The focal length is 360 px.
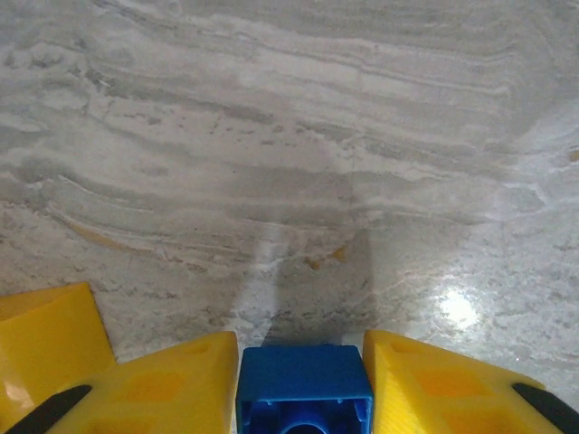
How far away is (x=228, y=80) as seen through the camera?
8.4 cm

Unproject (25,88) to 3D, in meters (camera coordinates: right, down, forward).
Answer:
(-0.063, -0.031, 0.083)

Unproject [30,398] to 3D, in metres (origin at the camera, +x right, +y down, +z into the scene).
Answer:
(-0.062, 0.042, 0.082)

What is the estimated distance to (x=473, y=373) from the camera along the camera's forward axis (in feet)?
0.218

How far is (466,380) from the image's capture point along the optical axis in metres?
0.067

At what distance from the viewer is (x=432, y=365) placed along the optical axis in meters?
0.070

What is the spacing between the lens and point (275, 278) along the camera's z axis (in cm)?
9.7

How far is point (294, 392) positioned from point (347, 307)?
3.1 cm

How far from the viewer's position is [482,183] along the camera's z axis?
0.093 metres

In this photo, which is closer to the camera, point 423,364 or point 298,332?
point 423,364

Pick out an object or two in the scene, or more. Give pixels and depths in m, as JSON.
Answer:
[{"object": "bare table", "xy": [290, 163], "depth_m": 0.090}, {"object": "blue brick", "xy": [304, 391], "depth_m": 0.078}]

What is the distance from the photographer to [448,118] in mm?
88

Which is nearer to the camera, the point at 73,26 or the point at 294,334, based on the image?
the point at 73,26

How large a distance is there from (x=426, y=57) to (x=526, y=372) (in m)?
0.099

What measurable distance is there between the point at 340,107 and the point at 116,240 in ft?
0.221

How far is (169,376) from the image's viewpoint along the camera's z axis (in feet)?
0.231
